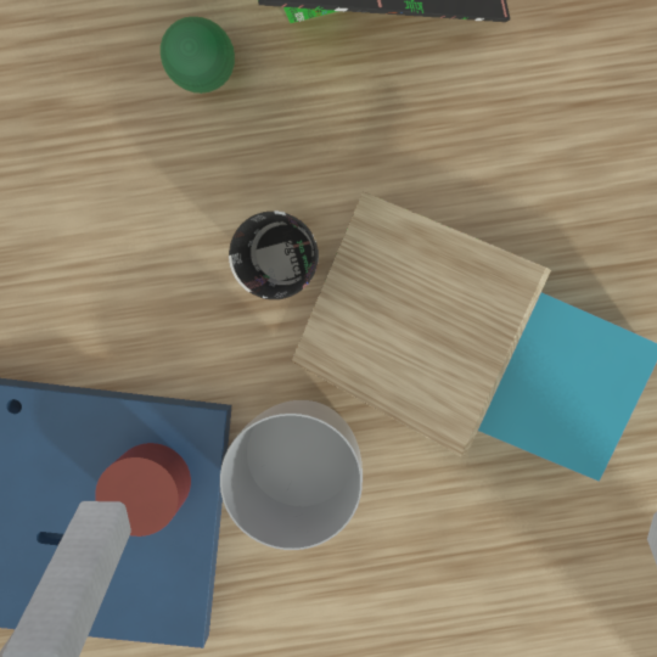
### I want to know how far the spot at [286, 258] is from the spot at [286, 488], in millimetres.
~152 mm.

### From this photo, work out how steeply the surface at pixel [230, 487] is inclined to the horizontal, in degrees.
~88 deg.

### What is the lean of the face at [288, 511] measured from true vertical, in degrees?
~10 deg.

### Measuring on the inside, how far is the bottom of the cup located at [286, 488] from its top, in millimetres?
~55 mm.

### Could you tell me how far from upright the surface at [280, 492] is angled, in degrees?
~90 deg.

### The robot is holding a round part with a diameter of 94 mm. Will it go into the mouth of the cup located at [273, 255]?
Nope.

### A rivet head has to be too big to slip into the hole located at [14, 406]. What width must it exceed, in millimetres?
~10 mm.

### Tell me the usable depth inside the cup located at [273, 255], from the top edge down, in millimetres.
~48 mm.

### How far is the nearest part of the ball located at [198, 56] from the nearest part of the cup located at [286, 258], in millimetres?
~81 mm.

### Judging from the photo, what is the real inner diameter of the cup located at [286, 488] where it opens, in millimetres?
~81 mm.

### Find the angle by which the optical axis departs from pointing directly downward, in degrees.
~9 deg.

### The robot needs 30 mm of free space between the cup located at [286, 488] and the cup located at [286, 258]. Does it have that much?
Yep.

